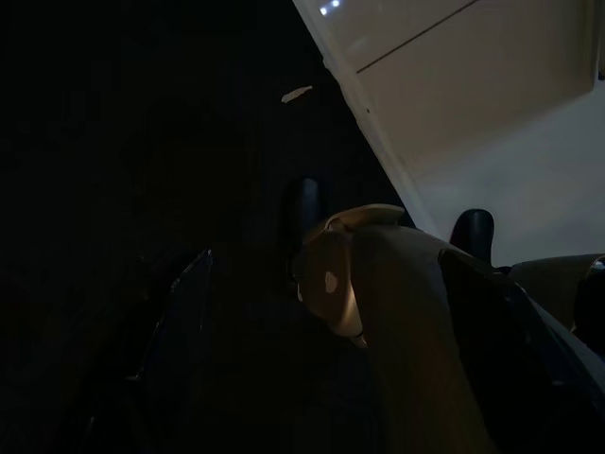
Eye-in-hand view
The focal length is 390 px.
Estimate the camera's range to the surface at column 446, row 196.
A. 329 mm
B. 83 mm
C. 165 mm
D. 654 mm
D
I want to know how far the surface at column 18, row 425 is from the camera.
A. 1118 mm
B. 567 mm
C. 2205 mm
B
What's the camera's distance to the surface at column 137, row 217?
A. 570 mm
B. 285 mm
A
